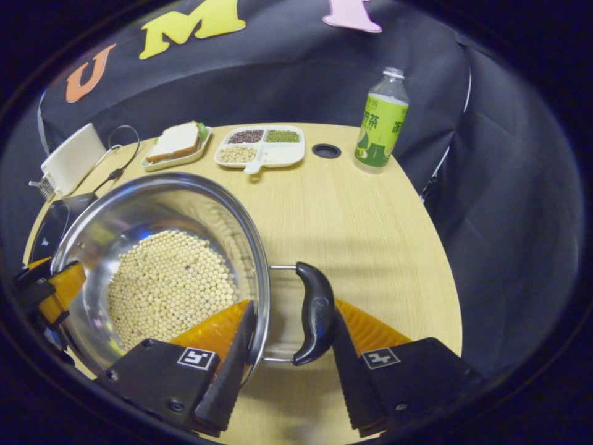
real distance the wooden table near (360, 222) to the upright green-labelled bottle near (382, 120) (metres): 0.172
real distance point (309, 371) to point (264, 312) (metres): 0.105
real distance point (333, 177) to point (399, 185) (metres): 0.116
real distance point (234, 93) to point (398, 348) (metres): 0.665
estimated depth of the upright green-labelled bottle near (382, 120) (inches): 9.2
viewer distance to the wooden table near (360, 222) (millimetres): 251
